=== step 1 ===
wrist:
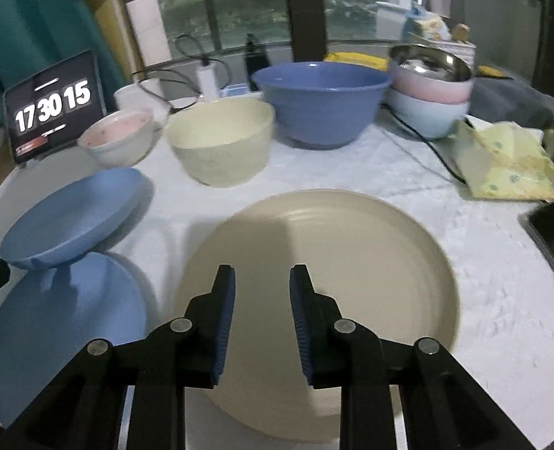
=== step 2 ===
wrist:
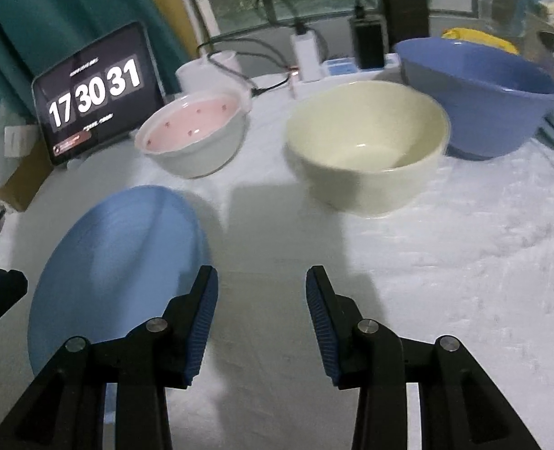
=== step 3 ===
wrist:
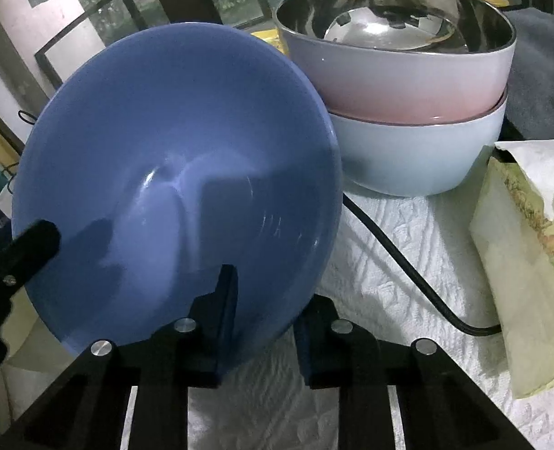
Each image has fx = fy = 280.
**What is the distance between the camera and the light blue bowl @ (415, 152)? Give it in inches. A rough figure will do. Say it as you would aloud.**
four inches

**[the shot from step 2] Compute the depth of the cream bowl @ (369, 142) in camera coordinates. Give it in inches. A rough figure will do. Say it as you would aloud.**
nine inches

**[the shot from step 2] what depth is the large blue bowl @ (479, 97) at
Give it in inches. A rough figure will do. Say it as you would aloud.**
five inches

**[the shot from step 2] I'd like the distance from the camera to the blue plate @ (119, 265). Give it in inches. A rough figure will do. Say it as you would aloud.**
eight inches

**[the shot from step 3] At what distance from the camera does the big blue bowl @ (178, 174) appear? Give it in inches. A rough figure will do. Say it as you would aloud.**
seven inches

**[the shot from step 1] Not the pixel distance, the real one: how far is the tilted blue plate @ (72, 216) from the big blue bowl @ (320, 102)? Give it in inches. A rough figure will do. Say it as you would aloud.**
twelve inches

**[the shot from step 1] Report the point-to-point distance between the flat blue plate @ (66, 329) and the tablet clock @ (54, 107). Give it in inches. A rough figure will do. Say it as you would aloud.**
eighteen inches

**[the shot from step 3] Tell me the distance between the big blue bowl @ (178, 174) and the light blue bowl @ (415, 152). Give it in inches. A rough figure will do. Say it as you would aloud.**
five inches

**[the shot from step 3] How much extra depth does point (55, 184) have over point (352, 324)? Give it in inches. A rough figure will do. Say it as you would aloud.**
two inches

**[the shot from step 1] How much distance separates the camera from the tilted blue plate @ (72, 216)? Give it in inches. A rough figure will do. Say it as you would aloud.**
eleven inches

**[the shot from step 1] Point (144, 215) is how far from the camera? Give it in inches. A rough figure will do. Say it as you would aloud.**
eleven inches

